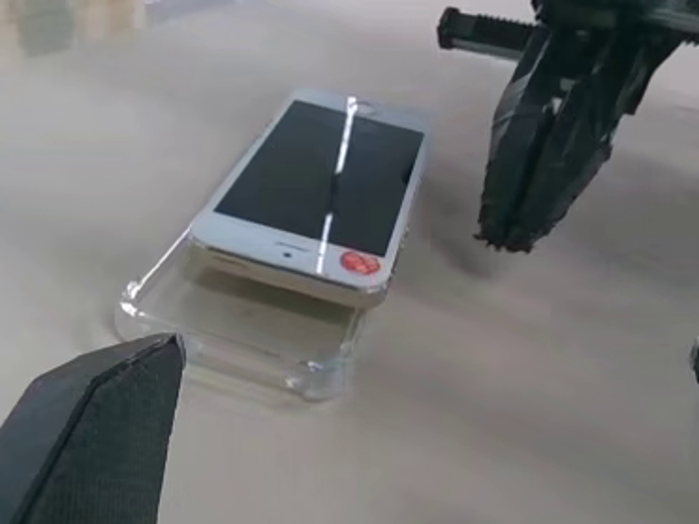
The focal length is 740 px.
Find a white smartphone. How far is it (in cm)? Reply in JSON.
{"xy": [305, 216], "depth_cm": 22.4}
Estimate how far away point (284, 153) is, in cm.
25.5
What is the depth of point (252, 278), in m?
0.208
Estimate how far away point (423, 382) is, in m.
0.198
